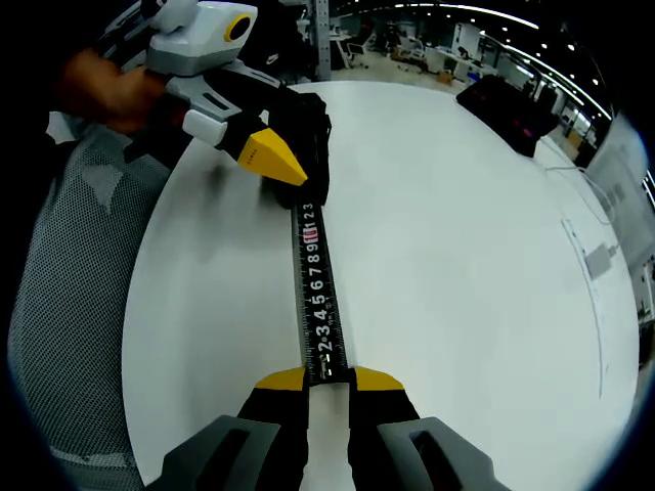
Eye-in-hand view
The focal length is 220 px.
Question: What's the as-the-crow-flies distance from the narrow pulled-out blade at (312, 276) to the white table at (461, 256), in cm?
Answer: 12.7 centimeters

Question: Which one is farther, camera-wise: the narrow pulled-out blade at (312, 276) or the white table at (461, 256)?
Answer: The white table

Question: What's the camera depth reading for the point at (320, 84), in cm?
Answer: 36.2 centimeters

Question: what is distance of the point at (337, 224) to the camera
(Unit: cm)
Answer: 17.9 centimeters

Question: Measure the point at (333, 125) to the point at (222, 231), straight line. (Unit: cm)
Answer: 20.3 centimeters

